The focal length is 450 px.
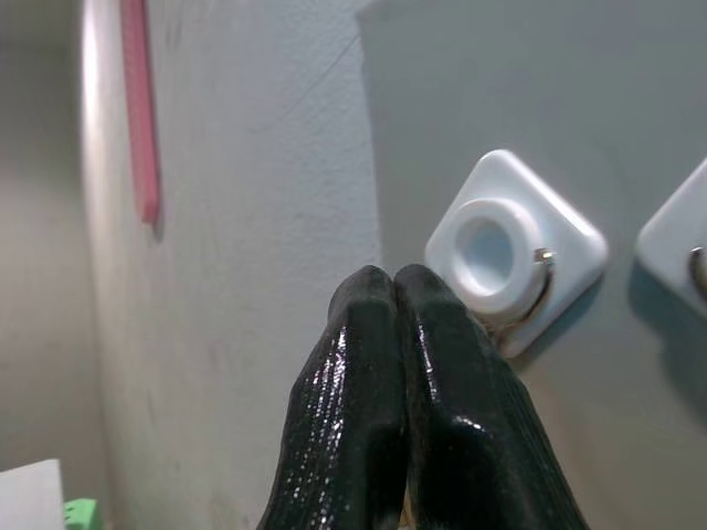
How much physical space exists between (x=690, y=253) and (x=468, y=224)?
0.04 m

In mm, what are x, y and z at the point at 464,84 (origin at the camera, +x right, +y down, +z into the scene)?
(28, -44, 113)

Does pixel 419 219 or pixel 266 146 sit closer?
pixel 419 219

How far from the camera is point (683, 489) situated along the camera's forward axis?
75 mm

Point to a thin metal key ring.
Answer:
[544, 256]

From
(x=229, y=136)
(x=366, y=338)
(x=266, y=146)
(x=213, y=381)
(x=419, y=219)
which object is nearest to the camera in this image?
(x=366, y=338)

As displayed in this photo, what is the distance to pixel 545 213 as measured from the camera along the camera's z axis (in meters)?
0.09

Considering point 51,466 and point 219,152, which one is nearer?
point 219,152

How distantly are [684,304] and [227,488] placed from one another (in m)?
0.35

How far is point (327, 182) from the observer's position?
181 mm

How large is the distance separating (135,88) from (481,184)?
0.51 meters

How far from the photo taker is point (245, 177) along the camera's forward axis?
265mm

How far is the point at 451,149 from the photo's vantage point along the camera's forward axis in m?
0.12

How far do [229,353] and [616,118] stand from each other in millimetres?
286

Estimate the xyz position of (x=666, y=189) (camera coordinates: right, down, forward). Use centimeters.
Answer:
(5.5, -1.2, 7.7)

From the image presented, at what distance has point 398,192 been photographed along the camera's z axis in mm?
141

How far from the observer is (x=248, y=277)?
0.892 feet

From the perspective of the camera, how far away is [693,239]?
0.07 metres
